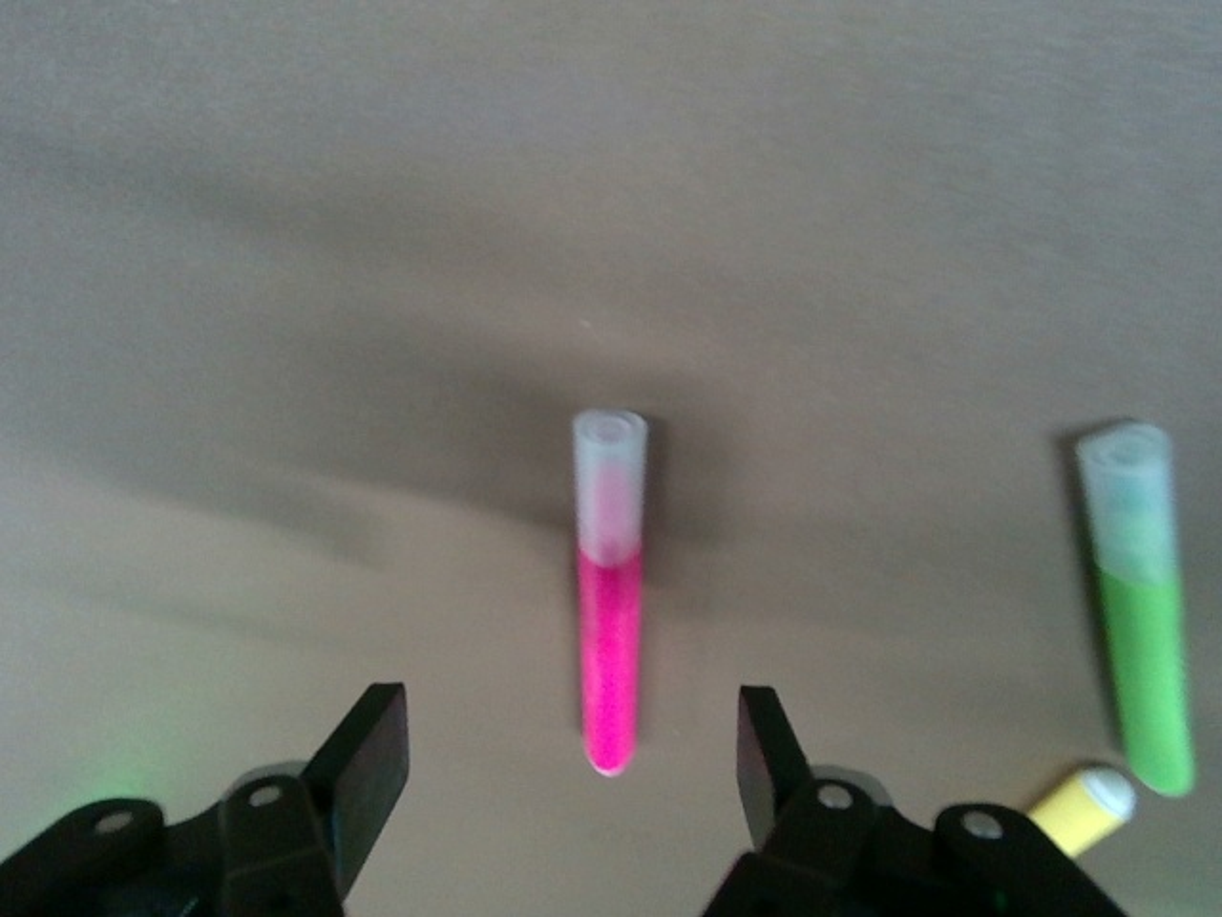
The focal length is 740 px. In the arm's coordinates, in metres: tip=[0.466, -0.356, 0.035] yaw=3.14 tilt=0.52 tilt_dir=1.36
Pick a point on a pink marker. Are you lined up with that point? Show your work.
Pink marker: at (608, 438)
Where the gripper would land: (592, 625)
Error right in the picture ≈ 0.006 m
Error up in the picture ≈ 0.058 m
Picture right, in the arm's axes = (cos(yaw), sin(yaw)) = (cos(3.14), sin(3.14)) = (-1.000, 0.002)
Picture up, in the arm's axes = (-sin(yaw), cos(yaw)) = (-0.002, -1.000)
Move = error right × picture right + error up × picture up = 0.006 × (-1.000, 0.002) + 0.058 × (-0.002, -1.000) = (-0.006, -0.058) m
Goal = tip + move = (0.466, -0.356) + (-0.006, -0.058) = (0.460, -0.414) m
Length of the move = √((-0.006)² + (-0.058)²) = 0.058 m
Lined up (within 0.02 m)? 0.058 ≥ 0.02, so no
